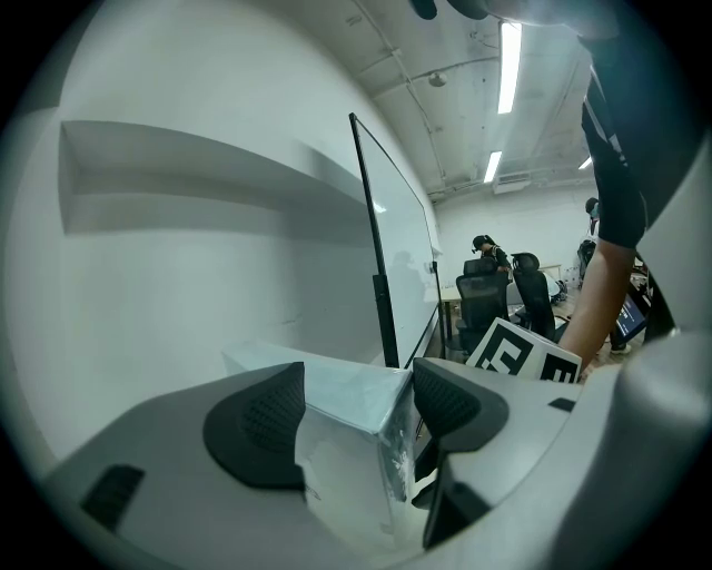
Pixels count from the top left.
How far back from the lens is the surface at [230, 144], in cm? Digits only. 24.8
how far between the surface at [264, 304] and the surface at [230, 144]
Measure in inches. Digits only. 16.7
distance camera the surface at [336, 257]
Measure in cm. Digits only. 76.8
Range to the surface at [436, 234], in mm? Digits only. 3517
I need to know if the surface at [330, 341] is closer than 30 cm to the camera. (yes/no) no
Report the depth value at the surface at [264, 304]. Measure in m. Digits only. 0.460
